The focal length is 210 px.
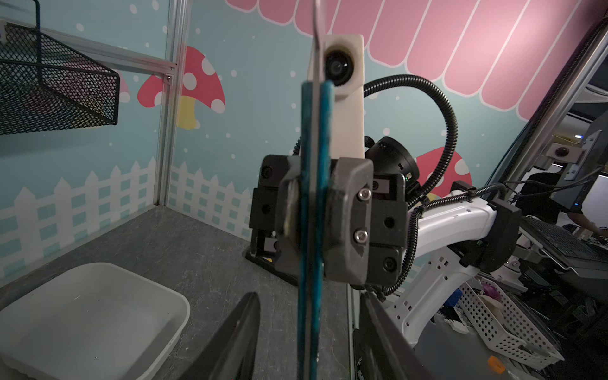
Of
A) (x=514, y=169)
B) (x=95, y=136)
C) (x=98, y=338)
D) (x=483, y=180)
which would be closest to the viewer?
(x=98, y=338)

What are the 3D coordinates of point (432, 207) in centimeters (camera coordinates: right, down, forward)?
(19.4, 3.5, 33.2)

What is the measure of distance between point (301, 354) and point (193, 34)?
0.792 metres

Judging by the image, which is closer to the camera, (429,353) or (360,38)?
(360,38)

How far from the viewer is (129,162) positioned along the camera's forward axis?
630 millimetres

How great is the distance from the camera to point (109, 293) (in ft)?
1.448

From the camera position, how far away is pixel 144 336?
1.333ft

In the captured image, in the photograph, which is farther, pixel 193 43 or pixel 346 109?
pixel 193 43

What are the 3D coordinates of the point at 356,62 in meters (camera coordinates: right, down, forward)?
(0.029, -0.068, 0.129)

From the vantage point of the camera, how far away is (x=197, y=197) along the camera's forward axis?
78.0 cm

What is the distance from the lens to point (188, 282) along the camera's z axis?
0.534 meters

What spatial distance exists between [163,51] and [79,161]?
350 millimetres

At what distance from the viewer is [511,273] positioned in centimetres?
92.2

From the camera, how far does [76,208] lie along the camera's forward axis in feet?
1.735

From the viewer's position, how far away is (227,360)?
61 millimetres

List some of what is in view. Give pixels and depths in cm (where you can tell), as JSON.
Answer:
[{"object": "knife", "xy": [313, 230]}, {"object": "white tray", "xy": [98, 313], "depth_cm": 41.2}]

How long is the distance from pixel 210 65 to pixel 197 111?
0.460 ft

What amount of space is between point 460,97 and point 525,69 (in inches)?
5.88
